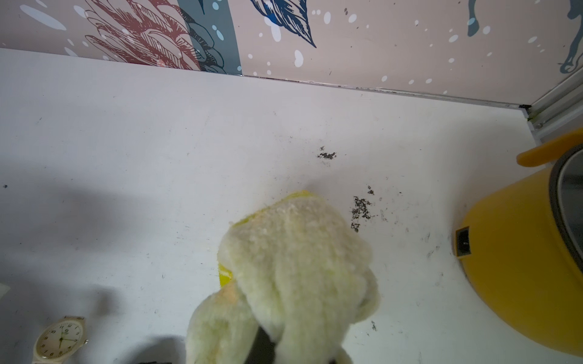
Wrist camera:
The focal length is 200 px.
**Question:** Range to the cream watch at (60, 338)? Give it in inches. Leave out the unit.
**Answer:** 7.3

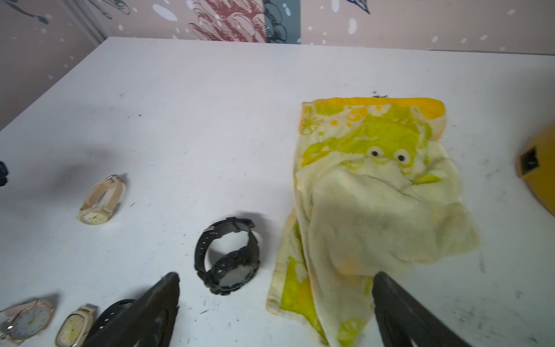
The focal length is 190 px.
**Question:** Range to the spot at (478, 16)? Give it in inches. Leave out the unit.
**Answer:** 13.9

